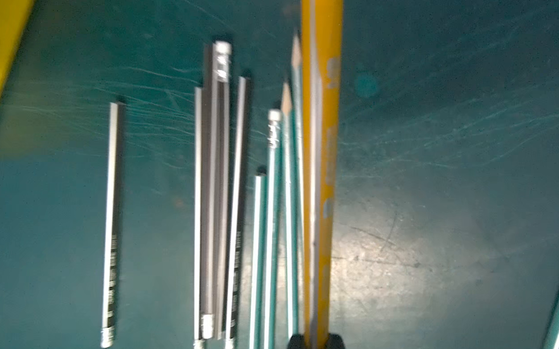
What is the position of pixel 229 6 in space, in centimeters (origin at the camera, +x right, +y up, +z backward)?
(-2.7, 8.6, -17.3)

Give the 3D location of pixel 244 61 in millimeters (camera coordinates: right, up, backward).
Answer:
(-19, 60, -177)

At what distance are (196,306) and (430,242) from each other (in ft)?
0.543

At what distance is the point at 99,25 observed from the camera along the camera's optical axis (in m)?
0.199

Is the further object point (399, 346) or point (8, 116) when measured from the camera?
point (8, 116)

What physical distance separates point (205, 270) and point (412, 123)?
0.527ft

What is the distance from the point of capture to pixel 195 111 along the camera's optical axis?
192 mm

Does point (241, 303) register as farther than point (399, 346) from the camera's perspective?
Yes

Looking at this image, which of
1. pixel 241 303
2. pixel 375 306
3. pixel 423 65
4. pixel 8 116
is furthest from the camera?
pixel 8 116

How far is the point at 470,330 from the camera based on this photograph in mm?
167

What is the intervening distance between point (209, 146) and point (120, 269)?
0.402 ft

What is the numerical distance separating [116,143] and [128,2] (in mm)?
82

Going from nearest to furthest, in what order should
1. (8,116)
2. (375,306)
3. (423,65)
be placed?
(423,65)
(375,306)
(8,116)

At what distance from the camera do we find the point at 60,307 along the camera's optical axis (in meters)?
0.263

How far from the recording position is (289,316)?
0.200 metres

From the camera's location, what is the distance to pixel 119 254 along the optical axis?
23.3 centimetres

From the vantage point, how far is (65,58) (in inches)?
8.30

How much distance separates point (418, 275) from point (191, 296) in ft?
0.521

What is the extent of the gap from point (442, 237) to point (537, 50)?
0.096 meters

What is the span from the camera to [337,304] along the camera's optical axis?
7.46 inches

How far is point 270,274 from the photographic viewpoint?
0.650 feet

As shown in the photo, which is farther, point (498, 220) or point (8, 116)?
point (8, 116)

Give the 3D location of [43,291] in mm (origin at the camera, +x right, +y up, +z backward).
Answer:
(-197, -93, -265)
